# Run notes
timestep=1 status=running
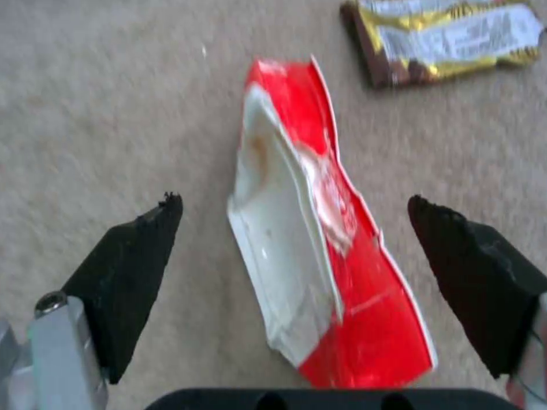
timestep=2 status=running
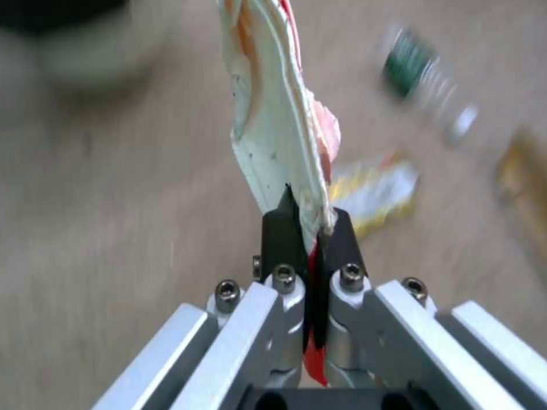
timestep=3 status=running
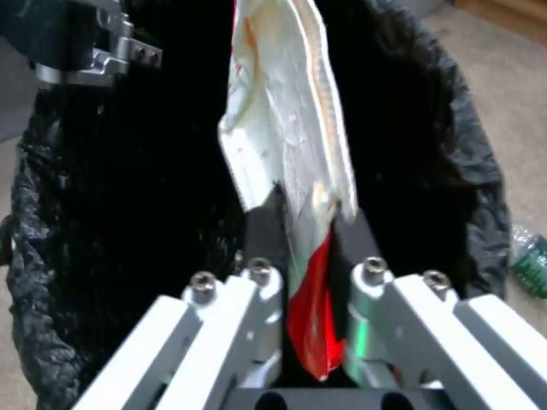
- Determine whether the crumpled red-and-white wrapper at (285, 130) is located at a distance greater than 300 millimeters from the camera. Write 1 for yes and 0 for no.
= 0
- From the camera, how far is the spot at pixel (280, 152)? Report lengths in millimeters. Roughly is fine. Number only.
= 120
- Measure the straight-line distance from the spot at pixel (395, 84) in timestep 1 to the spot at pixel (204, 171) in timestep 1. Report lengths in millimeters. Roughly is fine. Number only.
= 171
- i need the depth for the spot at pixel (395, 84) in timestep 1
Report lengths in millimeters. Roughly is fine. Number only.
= 242
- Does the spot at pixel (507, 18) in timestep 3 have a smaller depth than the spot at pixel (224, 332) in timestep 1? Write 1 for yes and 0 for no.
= 0
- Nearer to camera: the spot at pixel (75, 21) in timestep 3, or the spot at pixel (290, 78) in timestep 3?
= spot at pixel (290, 78) in timestep 3
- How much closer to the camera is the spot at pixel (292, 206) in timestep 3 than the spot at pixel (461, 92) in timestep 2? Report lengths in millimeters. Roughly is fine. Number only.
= 438
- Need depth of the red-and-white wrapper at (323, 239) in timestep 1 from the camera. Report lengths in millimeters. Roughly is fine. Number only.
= 147
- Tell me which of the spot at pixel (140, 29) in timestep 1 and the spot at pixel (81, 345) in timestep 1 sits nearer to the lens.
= spot at pixel (81, 345) in timestep 1
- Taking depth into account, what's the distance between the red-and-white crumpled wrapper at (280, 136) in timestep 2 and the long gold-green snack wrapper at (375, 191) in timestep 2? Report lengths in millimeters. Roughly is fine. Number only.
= 275
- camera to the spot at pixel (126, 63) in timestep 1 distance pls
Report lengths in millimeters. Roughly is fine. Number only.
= 237
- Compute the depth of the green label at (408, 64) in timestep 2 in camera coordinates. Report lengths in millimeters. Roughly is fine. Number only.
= 453
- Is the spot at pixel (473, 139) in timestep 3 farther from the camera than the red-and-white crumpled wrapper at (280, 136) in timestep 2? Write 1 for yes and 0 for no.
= 1
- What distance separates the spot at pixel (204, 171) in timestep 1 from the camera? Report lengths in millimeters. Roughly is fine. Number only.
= 213
